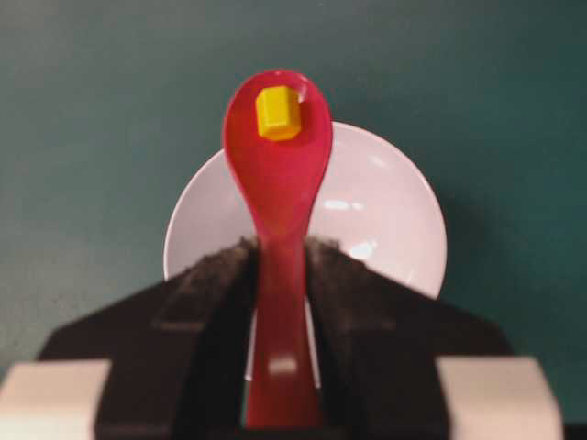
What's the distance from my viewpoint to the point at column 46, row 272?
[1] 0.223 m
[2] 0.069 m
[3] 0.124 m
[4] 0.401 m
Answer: 4
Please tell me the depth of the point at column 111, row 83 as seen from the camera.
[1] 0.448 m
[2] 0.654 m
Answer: 1
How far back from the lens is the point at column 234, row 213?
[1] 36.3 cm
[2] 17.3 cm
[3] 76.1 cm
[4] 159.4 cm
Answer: 1
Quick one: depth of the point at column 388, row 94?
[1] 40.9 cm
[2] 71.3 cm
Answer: 1
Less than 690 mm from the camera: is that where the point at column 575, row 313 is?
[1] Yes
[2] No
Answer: 1
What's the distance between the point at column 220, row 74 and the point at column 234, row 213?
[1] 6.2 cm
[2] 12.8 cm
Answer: 2
